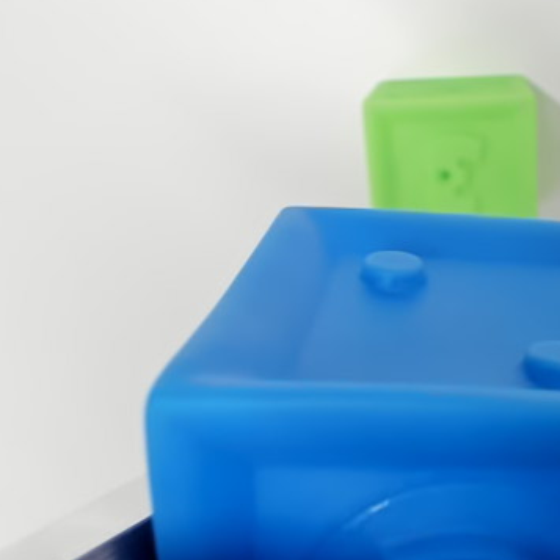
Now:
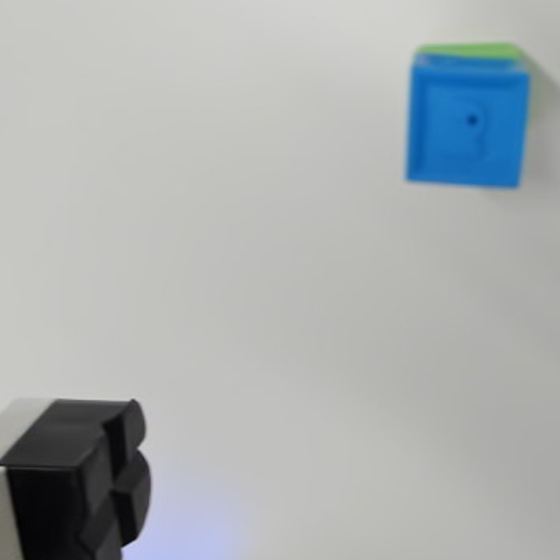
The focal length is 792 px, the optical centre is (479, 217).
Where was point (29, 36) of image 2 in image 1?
out of view
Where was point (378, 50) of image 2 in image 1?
[318, 85]
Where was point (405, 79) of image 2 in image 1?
[360, 126]
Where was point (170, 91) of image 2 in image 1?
[4, 150]
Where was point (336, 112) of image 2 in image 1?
[257, 177]
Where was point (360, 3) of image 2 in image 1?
[287, 14]
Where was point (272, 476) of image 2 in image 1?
out of view
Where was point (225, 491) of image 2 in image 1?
out of view
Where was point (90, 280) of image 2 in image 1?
out of view
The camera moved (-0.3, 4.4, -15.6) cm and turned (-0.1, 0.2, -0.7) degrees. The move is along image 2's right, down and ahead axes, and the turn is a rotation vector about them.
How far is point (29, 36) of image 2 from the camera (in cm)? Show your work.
Same point in image 1: out of view, so can't triangulate
Depth by eye ~ 44.8 cm
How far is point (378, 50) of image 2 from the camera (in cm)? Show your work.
Same point in image 1: (318, 85)
Lens distortion: small
With the camera's turn undone = (318, 85) rotated by (0.1, -0.2, 0.7) degrees = (317, 82)
Shift in x = 317 - 378 = -61 px
Pixels from centre = 317 - 479 = -162 px
Depth = (focal length * move right - pixels from centre * move ahead) / shift = (792 * (-0.3) - (-162) * (-15.6)) / (-61) = (-237.6 - 2527.2) / (-61) = -2764.8 / (-61) = 45.3 cm
